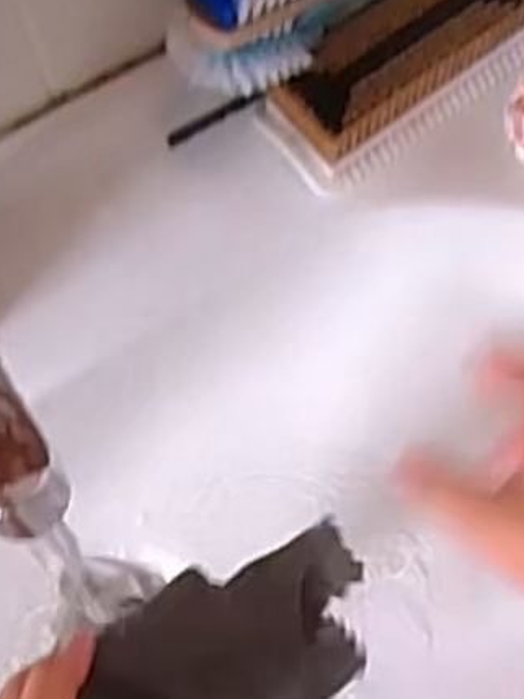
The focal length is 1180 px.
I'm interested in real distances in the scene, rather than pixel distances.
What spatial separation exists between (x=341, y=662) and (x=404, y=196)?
0.777 ft

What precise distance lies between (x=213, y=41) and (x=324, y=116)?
6.6cm

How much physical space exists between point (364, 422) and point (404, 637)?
11.7cm

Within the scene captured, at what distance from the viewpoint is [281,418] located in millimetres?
659

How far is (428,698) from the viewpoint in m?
0.601

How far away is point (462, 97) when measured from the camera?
59.7cm

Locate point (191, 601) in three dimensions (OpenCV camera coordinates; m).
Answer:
(-0.027, 0.101, 0.482)

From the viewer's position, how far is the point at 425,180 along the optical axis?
0.610m

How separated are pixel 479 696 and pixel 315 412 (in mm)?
173

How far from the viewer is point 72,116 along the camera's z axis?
587 mm

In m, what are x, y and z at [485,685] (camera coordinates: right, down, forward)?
(0.113, 0.168, 0.593)

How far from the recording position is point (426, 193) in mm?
612

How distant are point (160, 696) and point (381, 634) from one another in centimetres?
18.7

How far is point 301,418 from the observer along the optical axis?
65.9 centimetres

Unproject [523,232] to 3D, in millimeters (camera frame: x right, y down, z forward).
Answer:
(137, -61, 605)

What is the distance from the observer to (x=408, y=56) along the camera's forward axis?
22.83 inches

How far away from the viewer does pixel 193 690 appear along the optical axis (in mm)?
480
